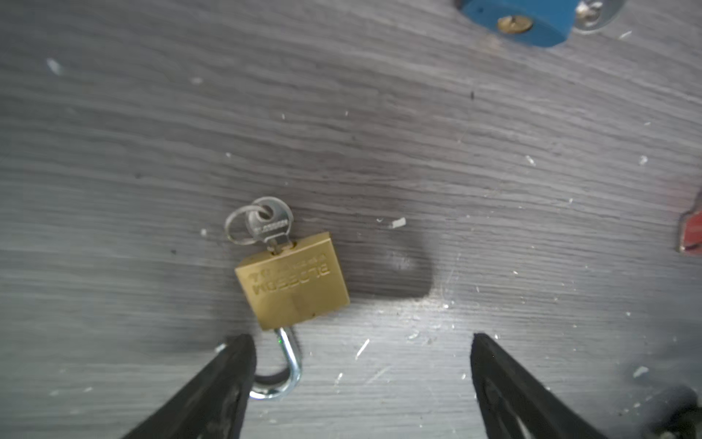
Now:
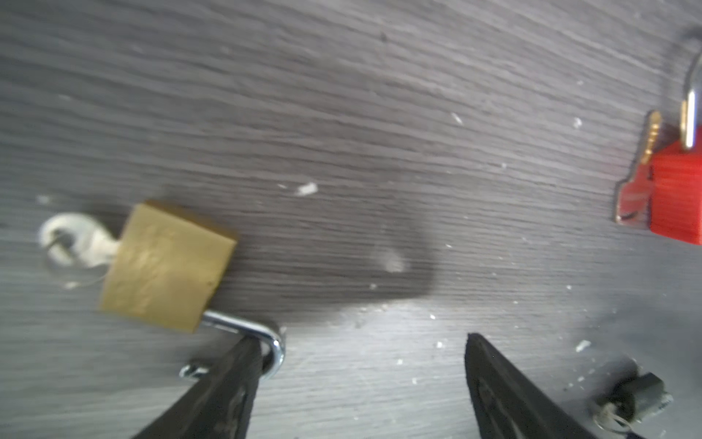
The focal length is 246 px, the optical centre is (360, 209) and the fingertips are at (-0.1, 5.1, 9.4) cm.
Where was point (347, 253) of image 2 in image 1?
[426, 277]
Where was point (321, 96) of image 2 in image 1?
[416, 146]
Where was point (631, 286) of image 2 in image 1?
[693, 315]
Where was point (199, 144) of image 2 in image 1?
[319, 187]
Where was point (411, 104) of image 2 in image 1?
[491, 149]
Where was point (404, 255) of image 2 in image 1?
[474, 280]
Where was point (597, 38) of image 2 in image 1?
[666, 83]
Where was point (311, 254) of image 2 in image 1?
[397, 277]
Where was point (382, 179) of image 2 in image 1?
[461, 213]
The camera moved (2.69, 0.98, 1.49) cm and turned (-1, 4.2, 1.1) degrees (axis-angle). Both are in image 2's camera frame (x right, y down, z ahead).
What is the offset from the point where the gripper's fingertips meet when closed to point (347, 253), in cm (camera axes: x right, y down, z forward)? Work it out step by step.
In image 1: (426, 277)
Lens distortion: small
Without the rotation = (426, 277) rotated by (1, -4.2, -1.1) degrees = (408, 270)
Disparity in x = 408 - 347 = 61 px
Pixels from centre = 408 - 360 = 48 px
Depth = (focal length × move right - pixels from centre × move ahead) / disparity = (246 × 2.69 - 48 × 1.49) / 61 = (661.74 - 71.52) / 61 = 590.22 / 61 = 9.7 cm
Right of the camera = (x - centre x) × depth / focal length = (347 - 360) × 9.7 / 246 = -0.5 cm
Down from the camera = (y - centre y) × depth / focal length = (253 - 209) × 9.7 / 246 = 1.7 cm
From the fingertips = (right, down, depth) - fingertips = (-0.5, 1.7, 9.7) - (-0.1, 5.1, 9.4) = (-0.4, -3.4, 0.3) cm
Would closing now pinch that exact spot? no
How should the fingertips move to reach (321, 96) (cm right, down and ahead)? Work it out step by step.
In image 1: (416, 146)
Lens distortion: small
Without the rotation = (416, 146) rotated by (1, -4.2, -1.1) degrees = (396, 141)
Disparity in x = 396 - 321 = 75 px
Pixels from centre = 396 - 360 = 36 px
Depth = (focal length × move right - pixels from centre × move ahead) / disparity = (246 × 2.69 - 36 × 1.49) / 75 = (661.74 - 53.64) / 75 = 608.1 / 75 = 8.1 cm
Right of the camera ≈ -1.3 cm
Down from the camera ≈ -3.5 cm
From the fingertips = (right, down, depth) - fingertips = (-1.3, -3.5, 8.1) - (-0.1, 5.1, 9.4) = (-1.2, -8.6, -1.3) cm
Would closing now pinch that exact spot? no
